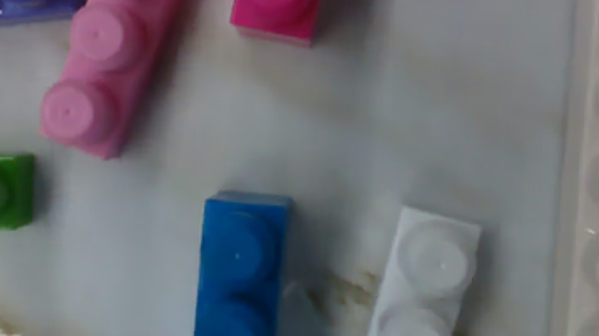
Question: What depth does the camera see the pale pink brick at (127, 4) at? Give it in centimeters.
Answer: 29.2

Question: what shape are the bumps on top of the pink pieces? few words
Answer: short round cylinders

Question: Camera-to-white brick at (425, 288) range? Give it in centimeters.
Answer: 28.8

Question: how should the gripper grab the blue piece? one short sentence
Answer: Close the jaws on its two long sides and lift straight up.

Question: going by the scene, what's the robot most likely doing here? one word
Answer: Sorting

